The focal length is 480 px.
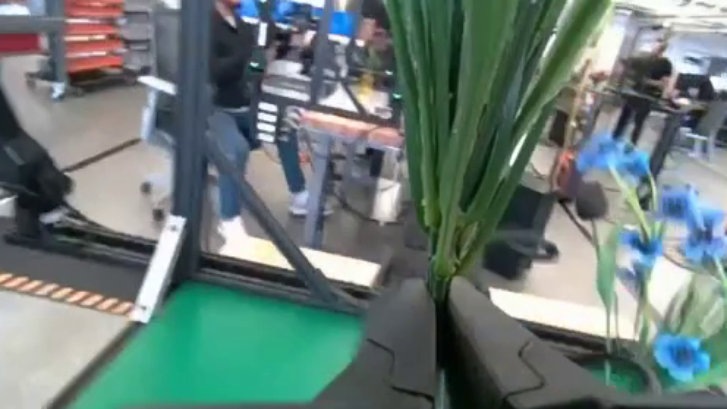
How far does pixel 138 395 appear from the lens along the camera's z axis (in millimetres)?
518

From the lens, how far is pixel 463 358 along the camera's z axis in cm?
7.7

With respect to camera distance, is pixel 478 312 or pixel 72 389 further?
pixel 72 389

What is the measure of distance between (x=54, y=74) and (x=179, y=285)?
15.623ft

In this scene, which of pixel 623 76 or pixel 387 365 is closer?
pixel 387 365

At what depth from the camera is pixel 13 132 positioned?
2.287ft

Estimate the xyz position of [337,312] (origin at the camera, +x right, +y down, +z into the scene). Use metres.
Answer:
(-0.039, 0.166, 0.725)

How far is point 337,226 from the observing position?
2.632 m

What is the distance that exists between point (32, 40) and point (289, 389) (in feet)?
16.146

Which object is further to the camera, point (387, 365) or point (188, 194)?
point (188, 194)

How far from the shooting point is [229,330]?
25.43 inches

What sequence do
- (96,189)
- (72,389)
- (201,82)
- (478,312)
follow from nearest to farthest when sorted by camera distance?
(478,312) < (72,389) < (201,82) < (96,189)

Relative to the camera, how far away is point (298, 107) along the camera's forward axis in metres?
2.183

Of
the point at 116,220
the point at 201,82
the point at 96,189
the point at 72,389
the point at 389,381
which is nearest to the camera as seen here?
the point at 389,381

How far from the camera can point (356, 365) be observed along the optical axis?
2.57 inches

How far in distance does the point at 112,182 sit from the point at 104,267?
257.4 centimetres

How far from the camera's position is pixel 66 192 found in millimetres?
787

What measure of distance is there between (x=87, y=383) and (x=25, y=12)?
15.828ft

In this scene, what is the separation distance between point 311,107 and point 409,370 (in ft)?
7.128

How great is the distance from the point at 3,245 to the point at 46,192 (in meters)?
0.107

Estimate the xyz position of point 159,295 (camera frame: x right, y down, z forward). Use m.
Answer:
(-0.282, 0.126, 0.661)

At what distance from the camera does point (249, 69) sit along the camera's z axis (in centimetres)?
219.1

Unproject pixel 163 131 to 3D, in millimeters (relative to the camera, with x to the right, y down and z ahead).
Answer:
(-1167, -427, 2837)
